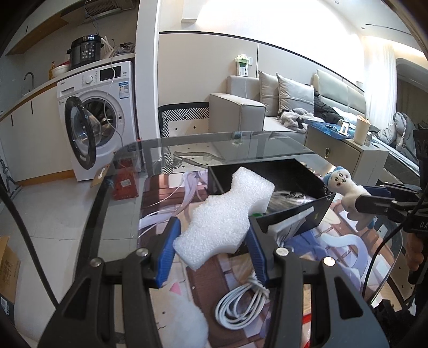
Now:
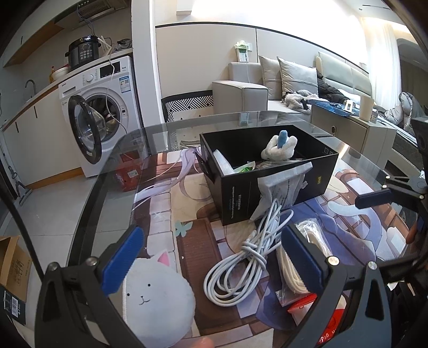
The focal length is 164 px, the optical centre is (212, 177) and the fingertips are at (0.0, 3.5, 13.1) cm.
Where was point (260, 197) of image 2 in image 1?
[267, 237]
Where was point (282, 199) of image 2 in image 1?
[283, 236]
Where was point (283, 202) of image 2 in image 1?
[284, 238]
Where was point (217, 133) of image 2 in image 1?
[224, 166]
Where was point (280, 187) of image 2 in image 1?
[286, 229]
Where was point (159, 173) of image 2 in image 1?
[163, 198]
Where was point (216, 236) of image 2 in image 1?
[222, 268]
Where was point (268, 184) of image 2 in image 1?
[277, 229]
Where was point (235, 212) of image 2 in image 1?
[241, 247]
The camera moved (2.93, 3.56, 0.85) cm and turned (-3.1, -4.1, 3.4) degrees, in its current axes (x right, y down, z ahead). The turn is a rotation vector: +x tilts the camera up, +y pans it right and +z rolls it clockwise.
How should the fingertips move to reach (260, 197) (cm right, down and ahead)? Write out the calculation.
Same point in image 1: (267, 237)
Lens distortion: too large to triangulate
Estimated depth ≈ 17.8 cm
Right of the camera ≈ 5.4 cm
Down from the camera ≈ 2.2 cm
Offset = (right, down, depth) - fingertips = (5.4, 2.2, 17.8) - (0.0, 3.5, 13.1) = (5.4, -1.3, 4.7) cm
Between the fingers? no
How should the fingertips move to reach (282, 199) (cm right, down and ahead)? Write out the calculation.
Same point in image 1: (283, 236)
Lens distortion: too large to triangulate
Estimated depth ≈ 16.9 cm
Right of the camera ≈ 7.7 cm
Down from the camera ≈ 2.4 cm
Offset = (right, down, depth) - fingertips = (7.7, 2.4, 16.9) - (0.0, 3.5, 13.1) = (7.7, -1.1, 3.8) cm
Between the fingers? no
